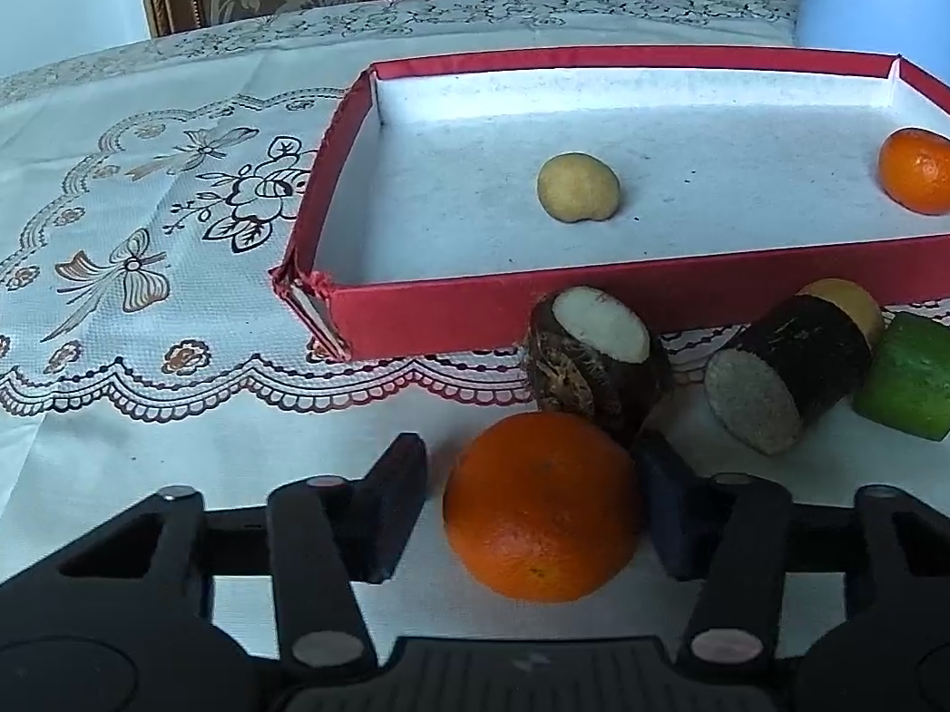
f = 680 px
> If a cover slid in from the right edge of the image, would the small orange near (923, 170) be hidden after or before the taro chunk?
Before
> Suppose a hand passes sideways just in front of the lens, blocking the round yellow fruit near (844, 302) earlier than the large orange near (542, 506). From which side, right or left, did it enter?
Right
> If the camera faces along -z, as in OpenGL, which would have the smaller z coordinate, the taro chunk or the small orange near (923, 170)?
The small orange
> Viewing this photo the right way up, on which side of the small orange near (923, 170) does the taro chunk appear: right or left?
Left
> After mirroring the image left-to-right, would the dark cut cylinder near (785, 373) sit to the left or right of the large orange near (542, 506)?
Left
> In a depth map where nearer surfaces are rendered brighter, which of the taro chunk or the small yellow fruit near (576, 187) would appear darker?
The small yellow fruit
